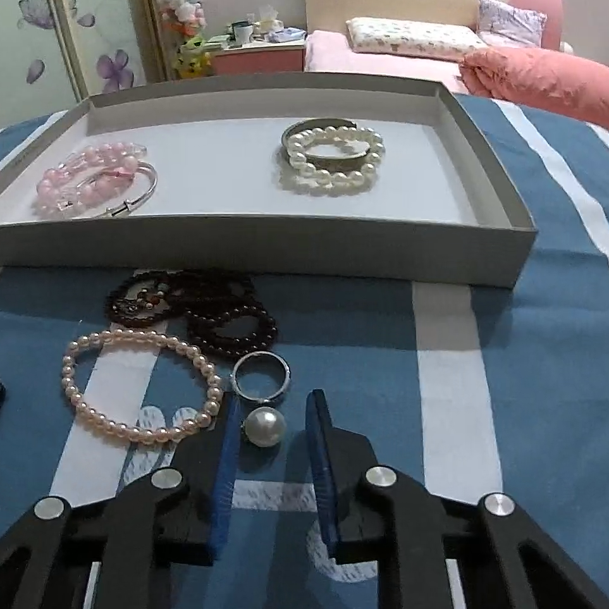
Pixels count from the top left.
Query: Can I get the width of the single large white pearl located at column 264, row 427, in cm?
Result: 1.4
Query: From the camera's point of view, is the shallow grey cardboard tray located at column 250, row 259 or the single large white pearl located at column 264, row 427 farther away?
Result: shallow grey cardboard tray
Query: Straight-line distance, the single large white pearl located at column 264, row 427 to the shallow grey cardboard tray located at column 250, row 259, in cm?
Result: 7.5
